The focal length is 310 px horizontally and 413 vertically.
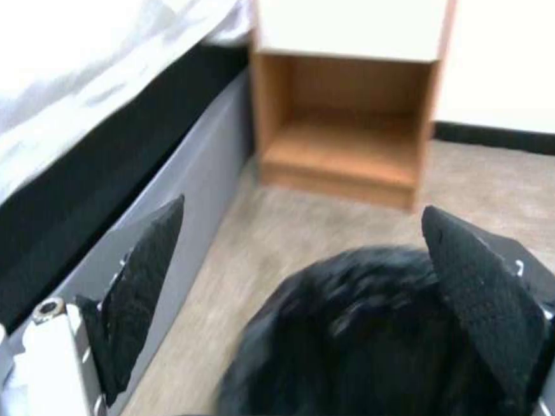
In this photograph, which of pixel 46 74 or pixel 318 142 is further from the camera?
pixel 318 142

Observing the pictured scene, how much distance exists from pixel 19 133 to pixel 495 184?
96.2 centimetres

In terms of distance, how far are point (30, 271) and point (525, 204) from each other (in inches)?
38.52

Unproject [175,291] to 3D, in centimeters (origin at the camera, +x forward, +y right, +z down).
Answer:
(57.9, -18.9, 11.7)

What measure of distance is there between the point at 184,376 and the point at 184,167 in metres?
0.28

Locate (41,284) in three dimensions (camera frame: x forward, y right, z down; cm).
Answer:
(37.6, -28.9, 7.0)

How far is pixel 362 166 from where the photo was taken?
0.77 meters

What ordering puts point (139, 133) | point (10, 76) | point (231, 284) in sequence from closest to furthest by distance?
point (10, 76)
point (139, 133)
point (231, 284)

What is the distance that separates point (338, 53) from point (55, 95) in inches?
19.51

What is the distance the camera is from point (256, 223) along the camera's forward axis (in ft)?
2.48

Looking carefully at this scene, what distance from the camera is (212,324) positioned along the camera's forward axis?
1.885 feet

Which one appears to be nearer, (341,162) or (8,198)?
(8,198)

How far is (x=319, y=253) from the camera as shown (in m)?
0.68

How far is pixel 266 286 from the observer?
2.061ft

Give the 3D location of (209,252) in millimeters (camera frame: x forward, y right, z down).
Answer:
(695, -153, 74)

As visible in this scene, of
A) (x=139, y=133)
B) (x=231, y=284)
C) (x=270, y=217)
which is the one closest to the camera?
(x=139, y=133)

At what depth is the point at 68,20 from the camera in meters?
0.31

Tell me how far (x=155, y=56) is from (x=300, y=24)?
311 mm

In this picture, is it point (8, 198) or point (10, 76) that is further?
point (8, 198)

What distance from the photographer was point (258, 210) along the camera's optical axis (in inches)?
30.99

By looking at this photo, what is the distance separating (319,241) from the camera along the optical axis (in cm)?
70.6

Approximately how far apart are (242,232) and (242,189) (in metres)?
0.14

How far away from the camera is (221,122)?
0.72m
